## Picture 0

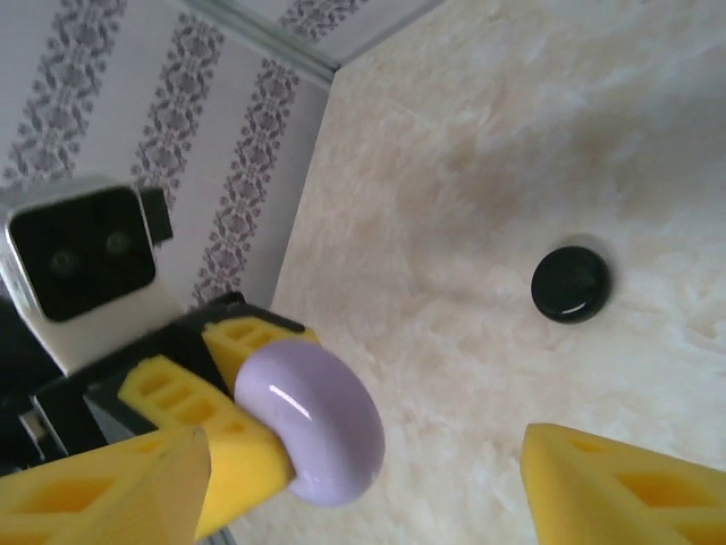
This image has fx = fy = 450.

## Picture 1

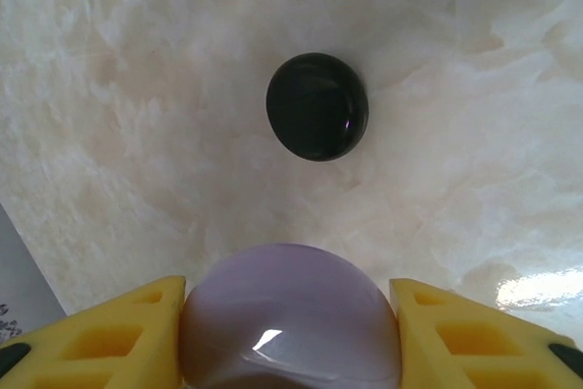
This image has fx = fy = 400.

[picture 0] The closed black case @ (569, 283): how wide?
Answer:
Probably around 4.6 cm.
